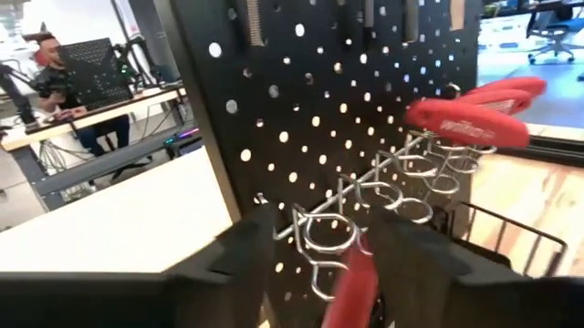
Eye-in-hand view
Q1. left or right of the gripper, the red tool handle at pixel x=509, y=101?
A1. My answer: right.

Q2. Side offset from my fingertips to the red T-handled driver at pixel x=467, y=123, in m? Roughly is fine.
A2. Should be 0.10 m right.

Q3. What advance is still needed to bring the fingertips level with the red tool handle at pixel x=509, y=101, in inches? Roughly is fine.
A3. It's 5 in.

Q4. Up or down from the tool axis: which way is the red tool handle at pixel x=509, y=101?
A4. Move up.

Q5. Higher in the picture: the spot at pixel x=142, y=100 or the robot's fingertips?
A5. In the picture, the spot at pixel x=142, y=100 appears higher than the robot's fingertips.

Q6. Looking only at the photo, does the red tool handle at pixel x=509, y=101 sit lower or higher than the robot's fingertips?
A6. The red tool handle at pixel x=509, y=101 is higher in the photo.

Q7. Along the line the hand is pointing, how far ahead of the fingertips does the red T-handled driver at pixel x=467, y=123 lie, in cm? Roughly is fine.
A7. That'd be 9 cm.

